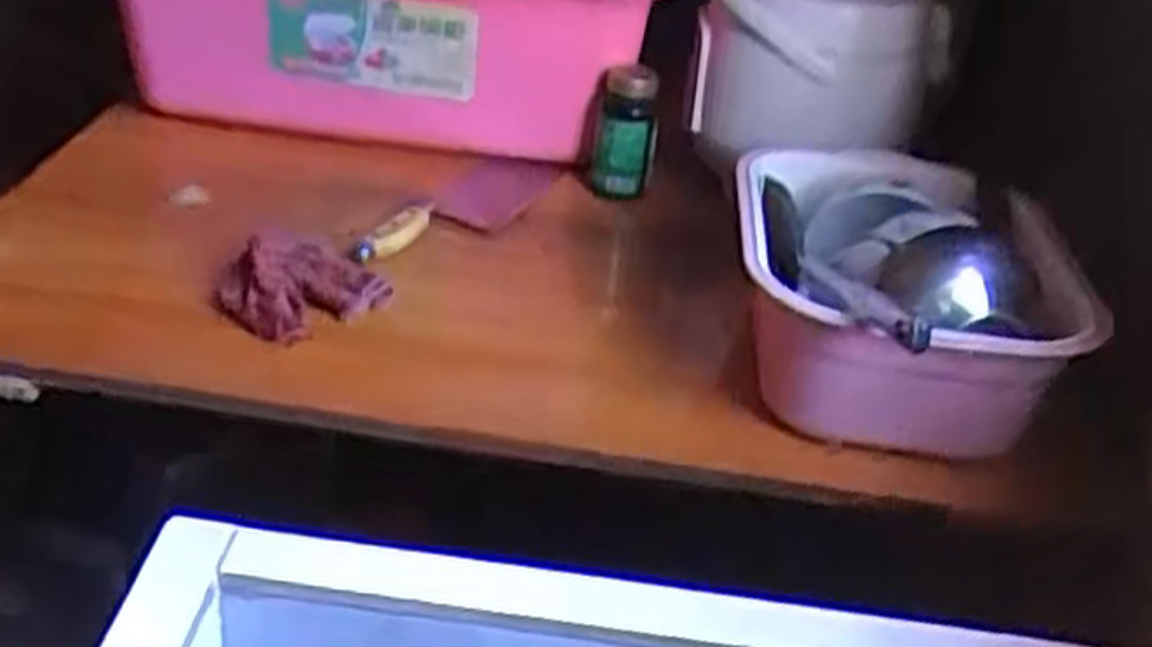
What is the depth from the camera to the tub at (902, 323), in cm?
86.3
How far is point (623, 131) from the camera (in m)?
1.091
